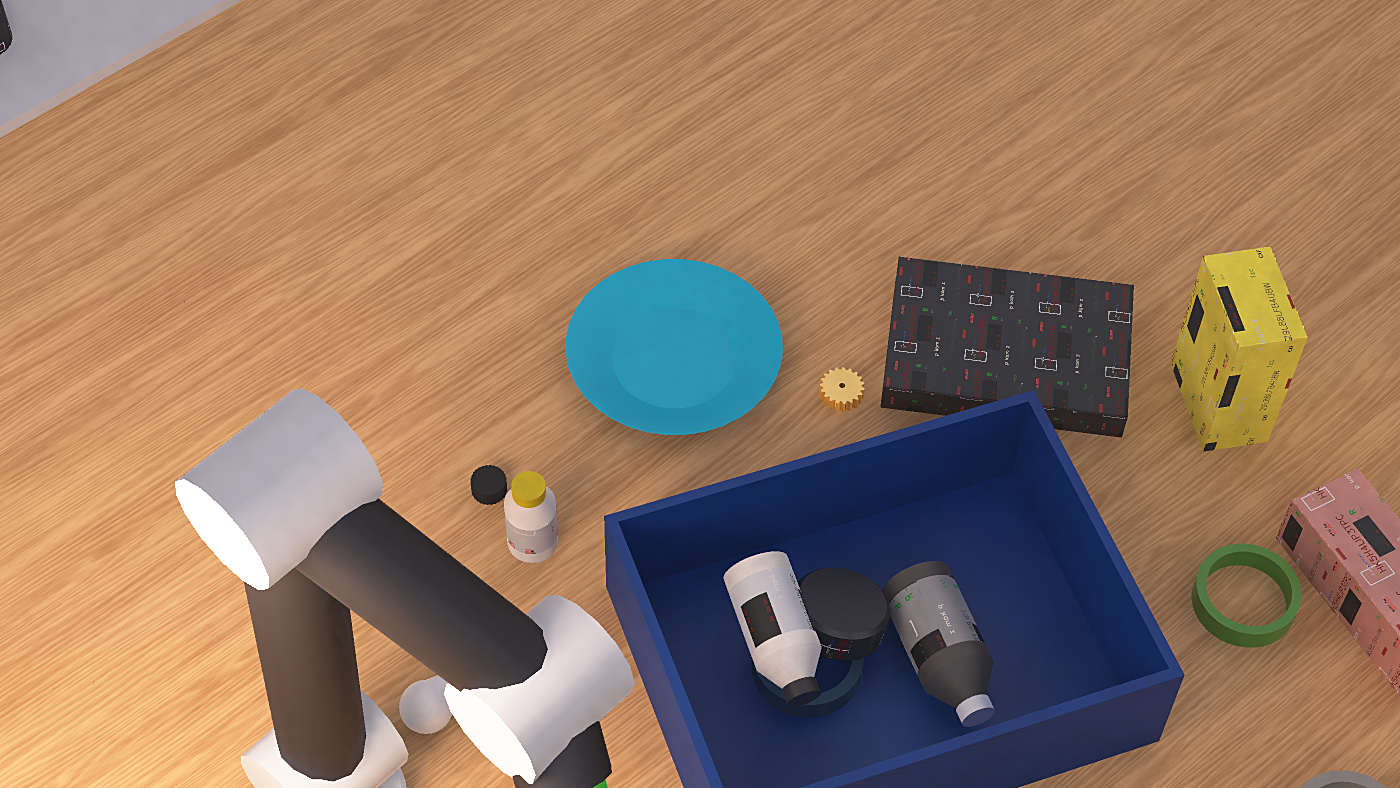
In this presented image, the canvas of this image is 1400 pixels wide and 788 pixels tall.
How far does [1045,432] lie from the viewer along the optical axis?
6.890 feet

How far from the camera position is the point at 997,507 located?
2193mm

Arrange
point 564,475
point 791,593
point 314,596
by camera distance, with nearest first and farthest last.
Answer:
point 314,596 → point 791,593 → point 564,475

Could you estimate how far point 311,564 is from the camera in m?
1.559

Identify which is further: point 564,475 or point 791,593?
point 564,475

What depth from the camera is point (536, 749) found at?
5.360 feet

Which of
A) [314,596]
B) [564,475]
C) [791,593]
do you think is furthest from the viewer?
[564,475]

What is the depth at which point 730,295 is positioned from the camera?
7.577 ft

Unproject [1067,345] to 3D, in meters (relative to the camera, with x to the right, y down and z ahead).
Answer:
(0.345, -0.046, 2.261)

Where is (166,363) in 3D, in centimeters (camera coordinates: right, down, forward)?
(-50.4, -2.9, 227.3)

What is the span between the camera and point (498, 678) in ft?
5.348

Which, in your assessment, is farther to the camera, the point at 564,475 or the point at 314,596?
the point at 564,475

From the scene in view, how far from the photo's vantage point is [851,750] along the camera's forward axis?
6.729 feet

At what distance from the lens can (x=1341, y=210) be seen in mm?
2404

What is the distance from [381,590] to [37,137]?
104.5 cm

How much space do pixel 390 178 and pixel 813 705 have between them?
0.724 metres

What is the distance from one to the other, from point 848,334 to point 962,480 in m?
0.202

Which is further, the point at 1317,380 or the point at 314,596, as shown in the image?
the point at 1317,380

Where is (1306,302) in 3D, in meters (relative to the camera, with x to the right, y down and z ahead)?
(0.589, -0.089, 2.337)

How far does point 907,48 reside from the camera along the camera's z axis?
2.519 metres

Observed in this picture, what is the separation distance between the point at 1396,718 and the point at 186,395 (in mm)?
1132

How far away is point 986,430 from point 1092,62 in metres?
0.557

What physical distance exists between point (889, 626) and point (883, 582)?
0.045 m
